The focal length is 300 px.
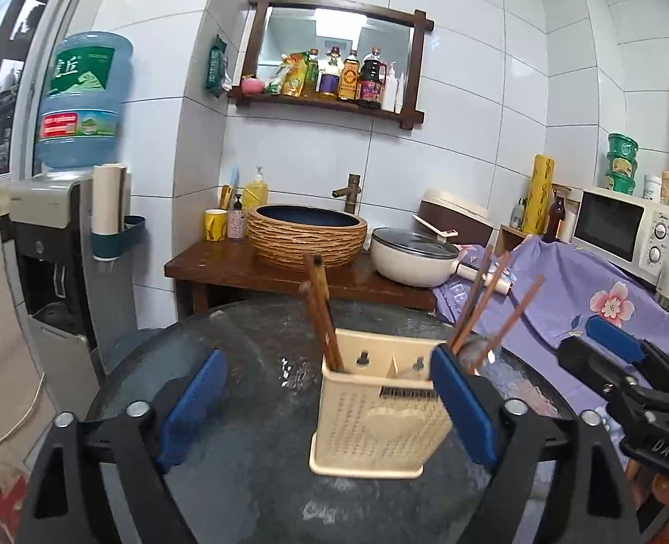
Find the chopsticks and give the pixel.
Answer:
(322, 314)

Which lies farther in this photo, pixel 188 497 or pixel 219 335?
pixel 219 335

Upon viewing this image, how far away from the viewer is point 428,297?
825 millimetres

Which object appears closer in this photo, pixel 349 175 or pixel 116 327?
pixel 116 327

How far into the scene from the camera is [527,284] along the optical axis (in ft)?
2.740

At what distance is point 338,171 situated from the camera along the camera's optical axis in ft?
3.727

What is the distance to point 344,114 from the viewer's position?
105.7 centimetres

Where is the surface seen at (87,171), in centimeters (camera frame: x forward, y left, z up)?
(52.8, 63.8, 25.7)

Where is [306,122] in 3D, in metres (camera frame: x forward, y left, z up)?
(1.061, 0.109, 0.594)

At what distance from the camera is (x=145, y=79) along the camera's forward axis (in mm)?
605

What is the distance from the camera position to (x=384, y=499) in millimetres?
248

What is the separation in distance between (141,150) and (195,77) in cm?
27.5

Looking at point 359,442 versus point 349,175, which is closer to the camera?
point 359,442

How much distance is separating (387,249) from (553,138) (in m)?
1.112

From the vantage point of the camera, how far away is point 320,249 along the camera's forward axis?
31.43 inches

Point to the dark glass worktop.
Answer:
(261, 367)

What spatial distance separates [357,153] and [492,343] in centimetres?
103.4

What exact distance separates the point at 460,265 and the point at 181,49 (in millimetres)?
1055

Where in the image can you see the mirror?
(339, 35)

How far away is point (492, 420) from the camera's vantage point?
7.0cm
